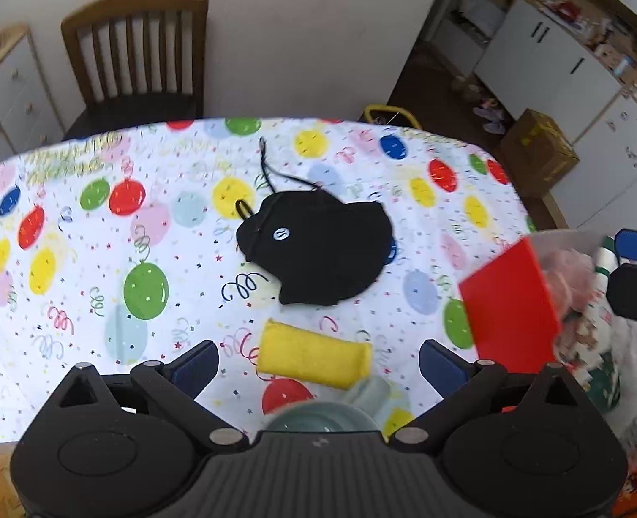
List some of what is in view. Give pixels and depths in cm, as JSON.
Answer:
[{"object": "white balloon-patterned tablecloth", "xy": [90, 240], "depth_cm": 24.9}, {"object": "yellow sponge", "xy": [314, 358], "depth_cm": 23.8}, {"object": "black drawstring pouch", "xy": [322, 252], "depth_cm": 26.9}]

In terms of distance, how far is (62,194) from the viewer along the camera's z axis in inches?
10.19

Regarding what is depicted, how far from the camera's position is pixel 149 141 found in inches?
12.29

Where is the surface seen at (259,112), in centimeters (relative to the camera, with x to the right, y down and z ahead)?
(-22.2, -55.6, 109.6)

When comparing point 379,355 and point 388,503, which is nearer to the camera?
point 388,503

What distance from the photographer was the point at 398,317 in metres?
0.284

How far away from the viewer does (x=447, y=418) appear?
66 mm

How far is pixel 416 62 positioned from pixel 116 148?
8.256ft

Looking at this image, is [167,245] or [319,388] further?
[167,245]

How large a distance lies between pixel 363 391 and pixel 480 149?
1.395ft

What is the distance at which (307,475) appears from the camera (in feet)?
0.155

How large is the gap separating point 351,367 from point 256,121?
29.4 centimetres

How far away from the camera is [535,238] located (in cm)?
23.2

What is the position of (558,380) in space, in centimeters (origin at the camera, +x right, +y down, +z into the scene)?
(7.5, 3.7, 7.3)

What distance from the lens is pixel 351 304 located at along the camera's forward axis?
0.279 metres

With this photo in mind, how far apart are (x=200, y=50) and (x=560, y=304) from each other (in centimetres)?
94.7

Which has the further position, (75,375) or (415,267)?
(415,267)

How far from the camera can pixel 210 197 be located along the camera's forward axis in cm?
29.6
